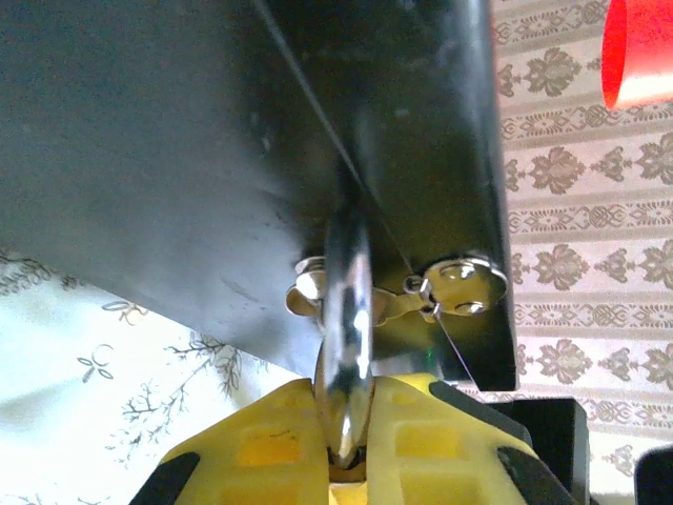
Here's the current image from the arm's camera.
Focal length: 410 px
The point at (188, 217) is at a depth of 66 millimetres.
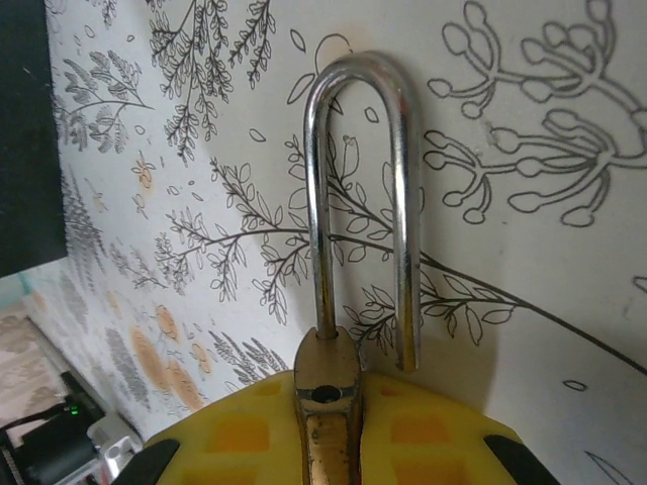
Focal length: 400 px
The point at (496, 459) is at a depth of 57 millimetres.
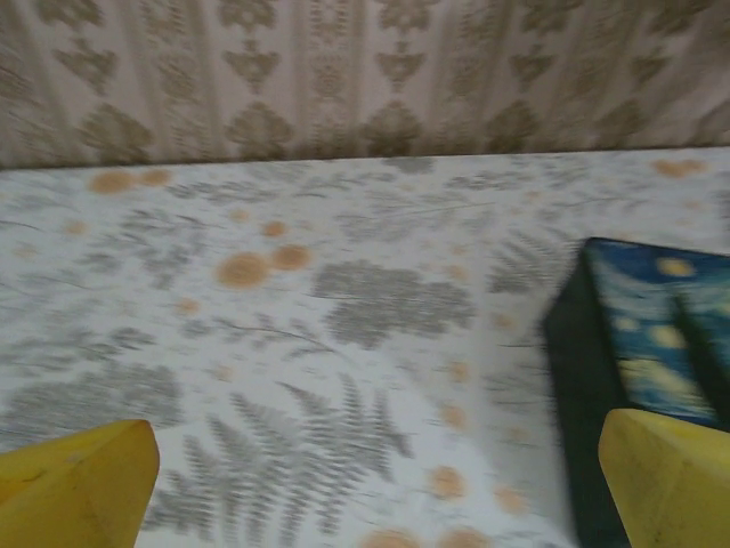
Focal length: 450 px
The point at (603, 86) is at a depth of 491 millimetres.
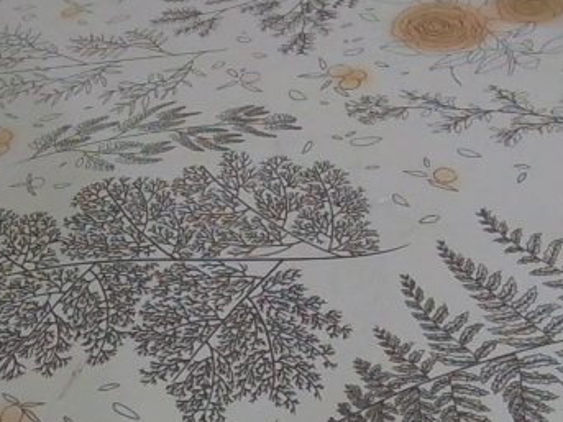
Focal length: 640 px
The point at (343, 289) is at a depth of 195 millimetres.
